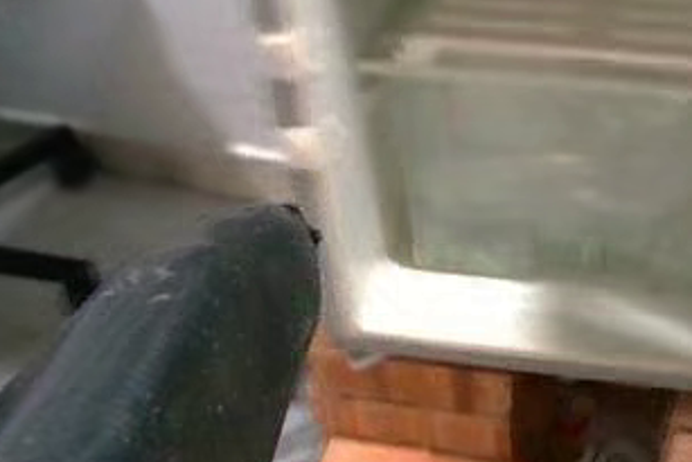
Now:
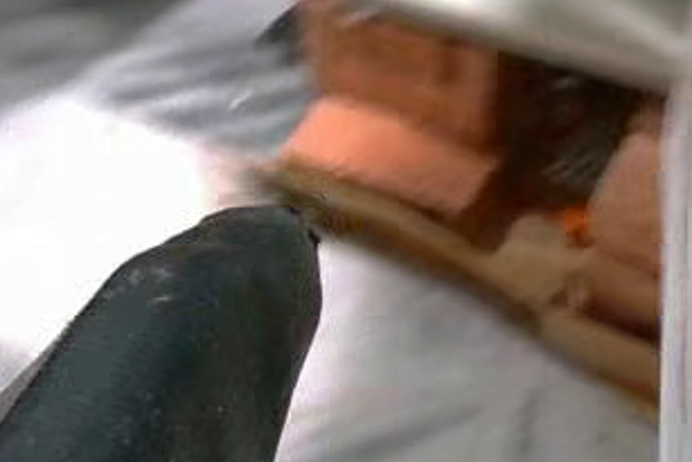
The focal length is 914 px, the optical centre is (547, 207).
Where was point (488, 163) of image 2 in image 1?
out of view
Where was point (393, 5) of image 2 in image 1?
[407, 348]
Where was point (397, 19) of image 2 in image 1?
[408, 355]
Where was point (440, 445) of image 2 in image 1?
out of view
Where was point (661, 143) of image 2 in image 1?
out of view
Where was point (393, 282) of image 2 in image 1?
out of view
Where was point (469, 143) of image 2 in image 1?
out of view
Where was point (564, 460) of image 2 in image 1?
out of view
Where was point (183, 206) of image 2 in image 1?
out of view
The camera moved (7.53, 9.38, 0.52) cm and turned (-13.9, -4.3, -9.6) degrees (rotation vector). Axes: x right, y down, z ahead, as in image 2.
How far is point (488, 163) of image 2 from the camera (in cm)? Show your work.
Same point in image 1: out of view, so can't triangulate
Estimated depth ≈ 94.7 cm
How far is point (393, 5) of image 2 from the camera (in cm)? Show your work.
Same point in image 1: (407, 348)
Lens distortion: small
With the camera's turn undone = (407, 348) rotated by (13.9, 4.3, 9.6) degrees = (474, 106)
Disparity in y = 106 - 5 = 101 px
Pixels from centre = 106 - 207 = -101 px
Depth = (focal length · move down - pixels from centre · move ahead) / disparity = (914 · 9.38 - (-101) · 0.52) / 101 = (8573.32 - (-52.52)) / 101 = 8625.84 / 101 = 85.4 cm
